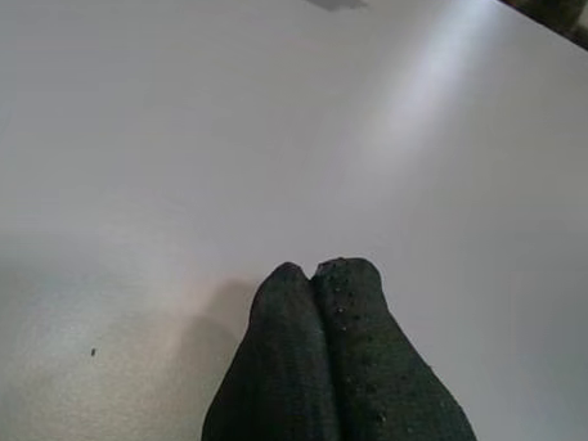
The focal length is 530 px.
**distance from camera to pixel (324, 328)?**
Somewhere near 74mm.

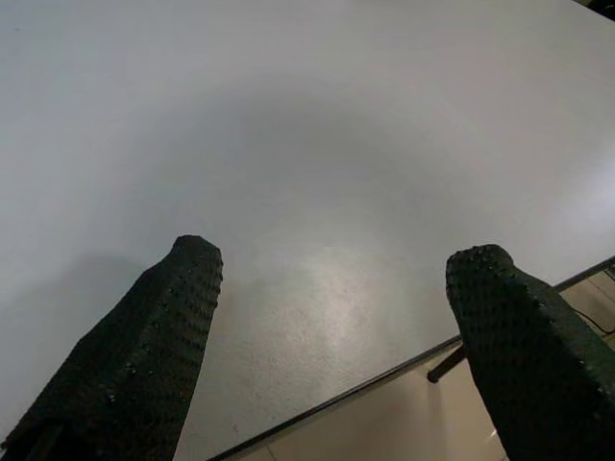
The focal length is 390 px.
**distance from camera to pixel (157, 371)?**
Somewhere near 62mm.

